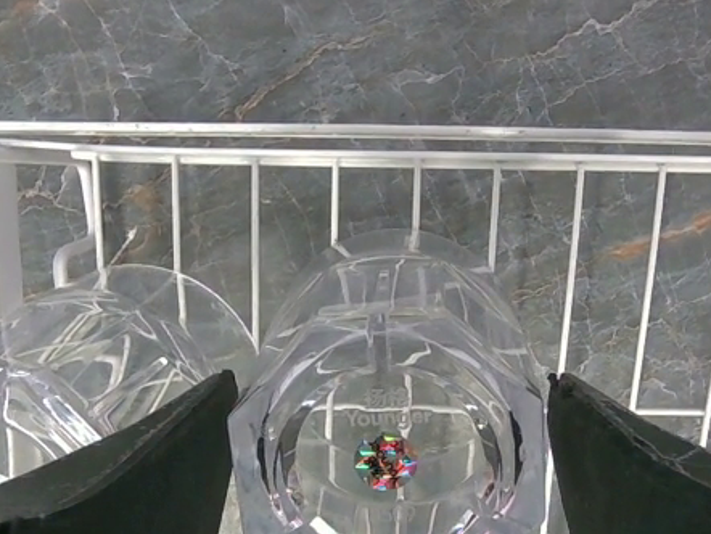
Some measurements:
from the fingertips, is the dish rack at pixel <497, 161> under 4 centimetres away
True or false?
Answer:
false
